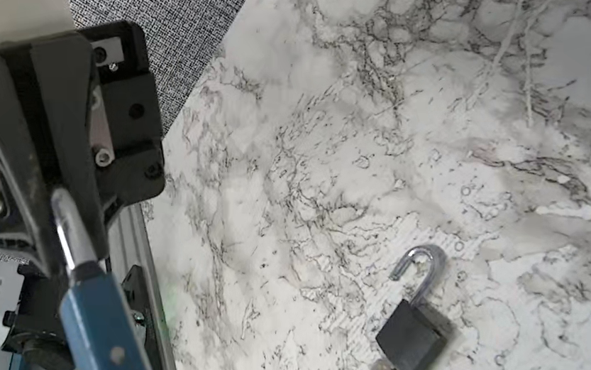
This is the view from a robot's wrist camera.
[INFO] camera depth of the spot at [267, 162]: 46.5 centimeters.
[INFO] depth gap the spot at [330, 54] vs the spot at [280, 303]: 6.8 centimeters.
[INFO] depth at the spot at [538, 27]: 31.2 centimeters.
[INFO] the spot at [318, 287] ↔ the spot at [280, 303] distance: 4.0 centimeters.
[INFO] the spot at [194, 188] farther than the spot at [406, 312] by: 26.4 centimeters.
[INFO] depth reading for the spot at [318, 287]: 36.2 centimeters.
